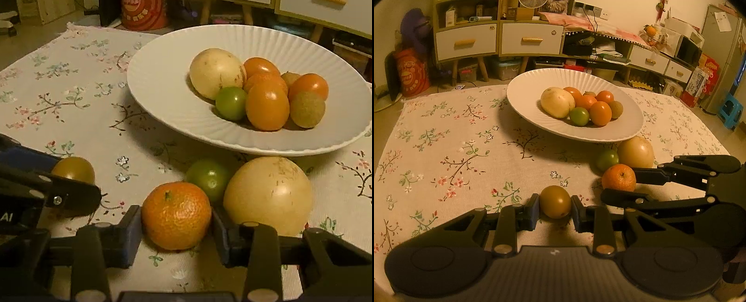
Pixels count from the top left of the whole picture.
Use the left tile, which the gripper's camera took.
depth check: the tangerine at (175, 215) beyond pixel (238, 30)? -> No
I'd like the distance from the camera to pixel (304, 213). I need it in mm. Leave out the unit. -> 144
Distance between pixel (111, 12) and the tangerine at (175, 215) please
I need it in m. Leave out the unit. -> 1.373
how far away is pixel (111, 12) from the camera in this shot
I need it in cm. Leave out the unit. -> 126.1
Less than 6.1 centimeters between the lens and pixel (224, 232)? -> No
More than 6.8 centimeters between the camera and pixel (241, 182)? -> Yes
